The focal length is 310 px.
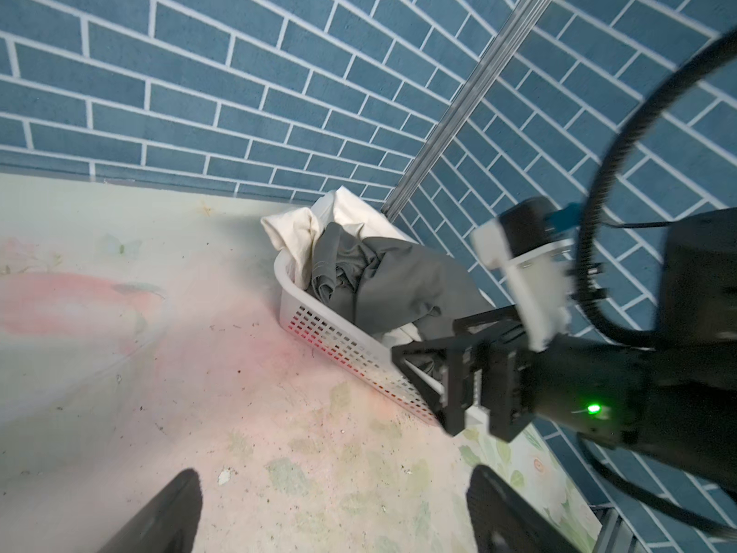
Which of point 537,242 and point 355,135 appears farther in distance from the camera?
point 355,135

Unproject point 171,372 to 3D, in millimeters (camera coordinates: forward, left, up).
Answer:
(303, 212, -96)

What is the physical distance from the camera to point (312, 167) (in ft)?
2.115

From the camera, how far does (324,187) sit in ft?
2.307

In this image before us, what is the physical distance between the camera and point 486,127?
0.723 m

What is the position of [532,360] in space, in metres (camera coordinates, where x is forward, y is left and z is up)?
(0.204, -0.101, -0.050)

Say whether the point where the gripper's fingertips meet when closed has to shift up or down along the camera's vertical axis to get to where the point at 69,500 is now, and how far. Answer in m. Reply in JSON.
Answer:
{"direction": "down", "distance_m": 0.105}

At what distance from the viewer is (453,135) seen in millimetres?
770

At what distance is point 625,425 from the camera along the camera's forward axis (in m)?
0.168

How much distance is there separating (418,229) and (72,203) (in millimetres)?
695

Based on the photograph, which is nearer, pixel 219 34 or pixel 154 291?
pixel 154 291

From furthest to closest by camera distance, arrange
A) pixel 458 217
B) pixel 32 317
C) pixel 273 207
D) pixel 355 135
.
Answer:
1. pixel 458 217
2. pixel 355 135
3. pixel 273 207
4. pixel 32 317

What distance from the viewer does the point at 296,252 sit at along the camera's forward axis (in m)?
0.359

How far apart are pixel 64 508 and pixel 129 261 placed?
248 mm

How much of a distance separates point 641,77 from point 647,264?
0.271 metres

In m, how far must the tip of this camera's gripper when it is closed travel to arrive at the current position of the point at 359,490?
0.305

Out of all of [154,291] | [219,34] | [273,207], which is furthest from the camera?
[273,207]

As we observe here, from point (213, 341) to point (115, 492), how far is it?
0.161 metres

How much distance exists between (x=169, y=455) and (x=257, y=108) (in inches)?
18.39

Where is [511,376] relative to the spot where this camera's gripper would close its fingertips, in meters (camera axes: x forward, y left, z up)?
(0.104, -0.096, 0.001)

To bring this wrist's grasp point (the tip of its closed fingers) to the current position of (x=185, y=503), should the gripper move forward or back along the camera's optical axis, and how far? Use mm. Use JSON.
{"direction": "back", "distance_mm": 17}

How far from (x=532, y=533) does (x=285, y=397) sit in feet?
1.100

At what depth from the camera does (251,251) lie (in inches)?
18.85

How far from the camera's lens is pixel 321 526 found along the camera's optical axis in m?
0.295

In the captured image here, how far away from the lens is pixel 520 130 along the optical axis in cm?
67.9

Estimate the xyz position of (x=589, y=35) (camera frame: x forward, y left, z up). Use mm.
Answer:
(601, -363, 373)

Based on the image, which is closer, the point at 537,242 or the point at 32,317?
the point at 537,242
